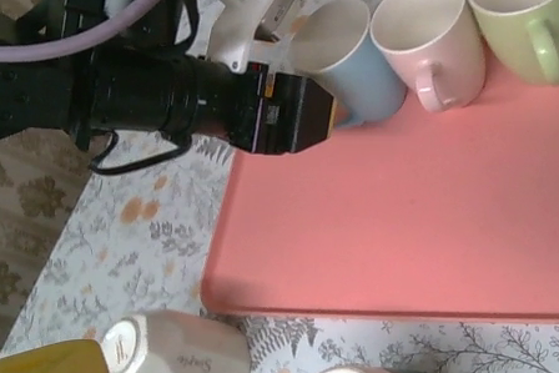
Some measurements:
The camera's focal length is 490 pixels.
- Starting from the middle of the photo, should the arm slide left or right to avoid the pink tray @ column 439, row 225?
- Left
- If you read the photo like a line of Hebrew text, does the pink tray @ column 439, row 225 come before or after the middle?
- Before
